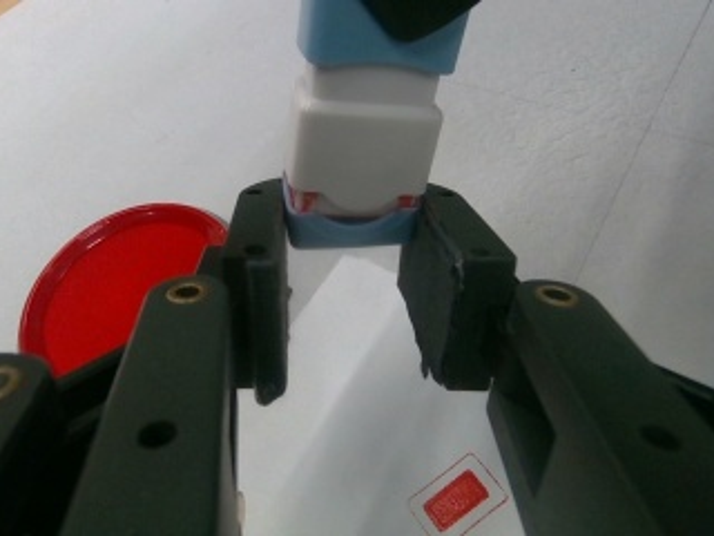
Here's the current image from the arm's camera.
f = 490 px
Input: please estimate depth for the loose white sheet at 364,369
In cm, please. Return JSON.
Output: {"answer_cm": 14.4}
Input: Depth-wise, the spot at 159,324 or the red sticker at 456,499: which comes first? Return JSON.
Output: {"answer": "spot at 159,324"}
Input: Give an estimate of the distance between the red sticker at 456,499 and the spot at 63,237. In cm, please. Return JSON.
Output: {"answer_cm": 17.3}
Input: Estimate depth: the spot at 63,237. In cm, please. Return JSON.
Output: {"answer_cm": 18.7}
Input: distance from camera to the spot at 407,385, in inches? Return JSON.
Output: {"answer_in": 5.5}
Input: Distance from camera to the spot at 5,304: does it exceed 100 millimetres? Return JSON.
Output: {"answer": true}
